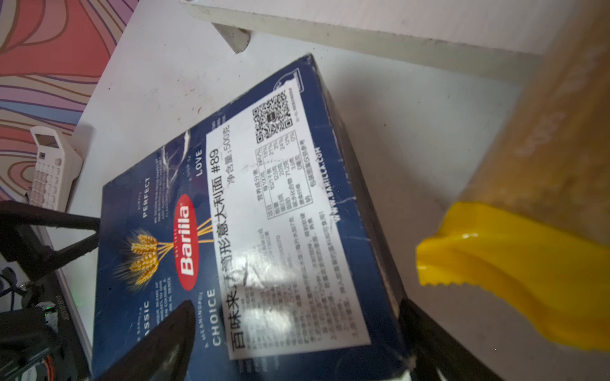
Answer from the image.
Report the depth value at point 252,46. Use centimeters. 24.2
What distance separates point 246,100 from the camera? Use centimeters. 12.5
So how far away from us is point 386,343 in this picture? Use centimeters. 7.2
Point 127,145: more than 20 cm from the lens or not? Yes
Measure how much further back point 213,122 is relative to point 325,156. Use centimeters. 3.9
